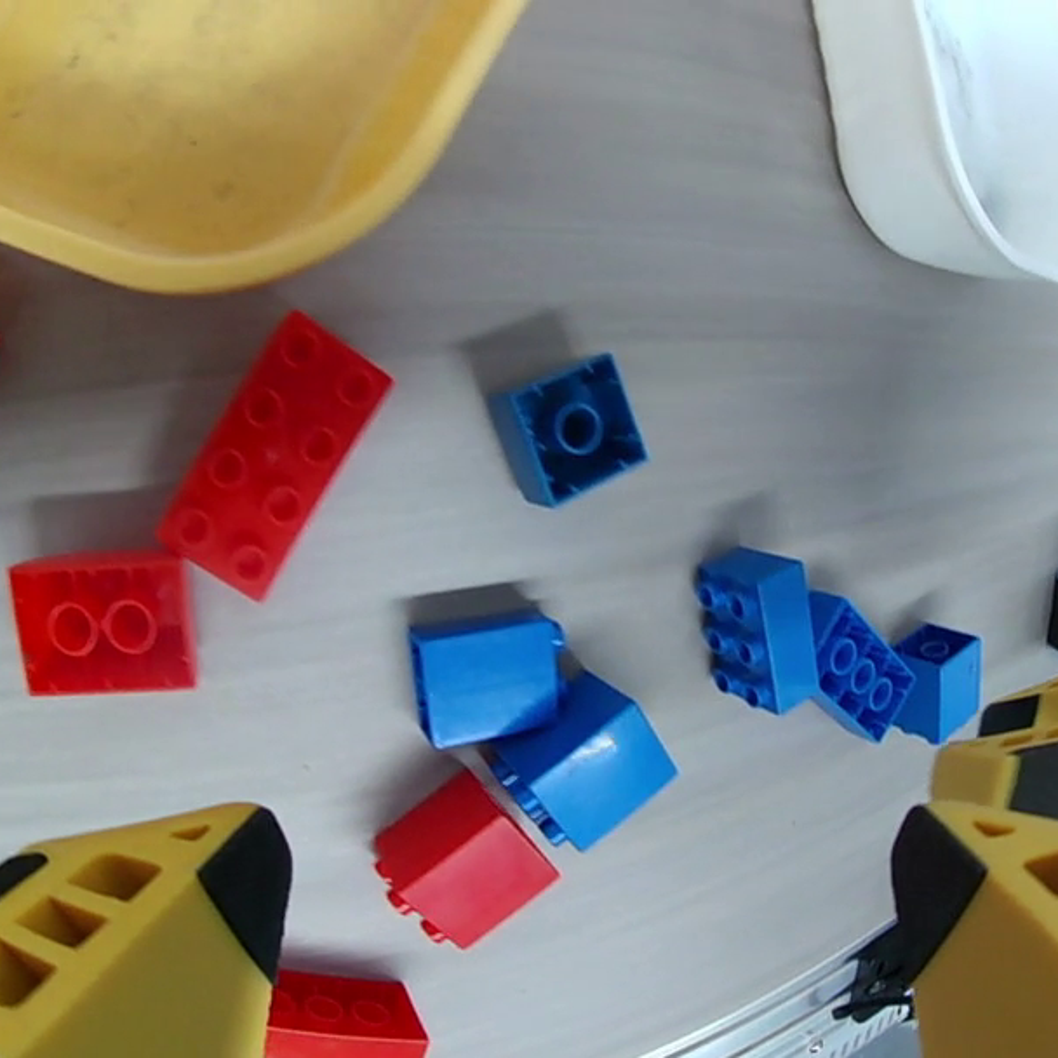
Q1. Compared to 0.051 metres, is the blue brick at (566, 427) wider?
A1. no

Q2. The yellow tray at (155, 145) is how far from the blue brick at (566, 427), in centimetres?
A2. Somewhere around 14.0 centimetres.

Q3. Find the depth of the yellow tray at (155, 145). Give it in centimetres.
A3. It's roughly 14.9 centimetres from the lens.

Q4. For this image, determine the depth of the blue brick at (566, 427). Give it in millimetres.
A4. The blue brick at (566, 427) sits about 199 millimetres away.

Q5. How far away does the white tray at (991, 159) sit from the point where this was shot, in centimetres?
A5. The white tray at (991, 159) sits about 29.8 centimetres away.

